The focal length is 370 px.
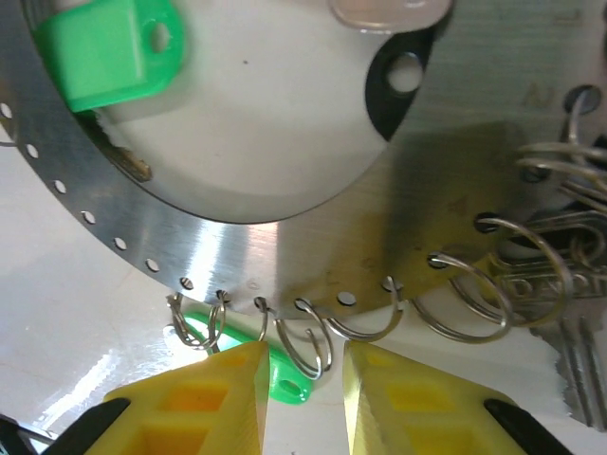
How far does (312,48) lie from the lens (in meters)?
0.069

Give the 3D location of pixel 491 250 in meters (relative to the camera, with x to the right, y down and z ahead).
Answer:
(0.036, 0.004, 0.069)

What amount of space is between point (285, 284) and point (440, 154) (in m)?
0.049

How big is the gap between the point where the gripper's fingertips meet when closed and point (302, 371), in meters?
0.014

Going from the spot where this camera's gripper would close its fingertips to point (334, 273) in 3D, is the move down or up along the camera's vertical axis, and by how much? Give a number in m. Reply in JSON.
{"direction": "up", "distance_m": 0.023}

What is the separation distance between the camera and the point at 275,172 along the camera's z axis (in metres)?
0.084

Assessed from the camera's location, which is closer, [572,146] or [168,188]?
[572,146]

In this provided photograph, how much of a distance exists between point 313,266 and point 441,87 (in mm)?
46

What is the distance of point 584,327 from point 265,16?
85mm

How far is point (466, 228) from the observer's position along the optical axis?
0.069 meters

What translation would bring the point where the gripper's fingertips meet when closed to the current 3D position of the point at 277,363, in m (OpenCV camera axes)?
(-0.008, 0.006, 0.013)

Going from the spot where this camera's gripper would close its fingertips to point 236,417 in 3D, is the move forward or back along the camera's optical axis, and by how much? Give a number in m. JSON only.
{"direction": "back", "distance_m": 0.034}

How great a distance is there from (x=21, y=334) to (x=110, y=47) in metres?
0.164

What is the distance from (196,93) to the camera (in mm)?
83

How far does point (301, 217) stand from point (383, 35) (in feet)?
0.129

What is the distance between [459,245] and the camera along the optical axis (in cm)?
7.1

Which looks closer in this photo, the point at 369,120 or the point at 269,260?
the point at 369,120

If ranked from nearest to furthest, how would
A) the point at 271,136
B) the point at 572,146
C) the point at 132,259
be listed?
the point at 572,146, the point at 271,136, the point at 132,259

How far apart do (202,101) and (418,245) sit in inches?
2.22

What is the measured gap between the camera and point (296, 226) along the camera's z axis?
0.085m

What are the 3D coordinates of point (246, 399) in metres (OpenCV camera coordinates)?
(-0.010, 0.030, 0.065)

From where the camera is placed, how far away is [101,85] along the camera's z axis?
0.086 m

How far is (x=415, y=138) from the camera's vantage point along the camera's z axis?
65 millimetres

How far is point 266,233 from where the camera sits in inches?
3.48

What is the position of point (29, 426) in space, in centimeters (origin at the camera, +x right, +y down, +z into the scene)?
(-17.7, 12.9, 24.0)

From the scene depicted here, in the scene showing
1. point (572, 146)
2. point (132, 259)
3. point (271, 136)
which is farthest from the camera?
point (132, 259)

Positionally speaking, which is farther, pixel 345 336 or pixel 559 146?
pixel 345 336
